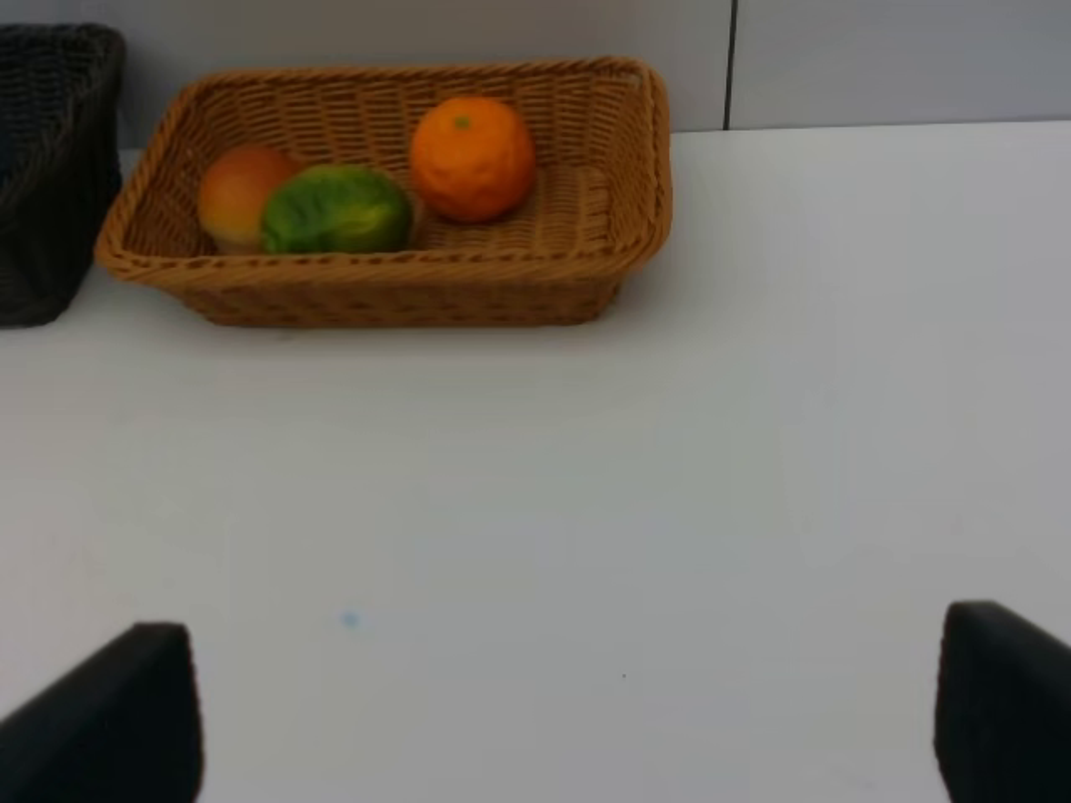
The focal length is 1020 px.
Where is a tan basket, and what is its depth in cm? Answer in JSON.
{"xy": [402, 276], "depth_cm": 49.4}
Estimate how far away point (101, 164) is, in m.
0.58
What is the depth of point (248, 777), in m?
0.40
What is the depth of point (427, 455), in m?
0.50
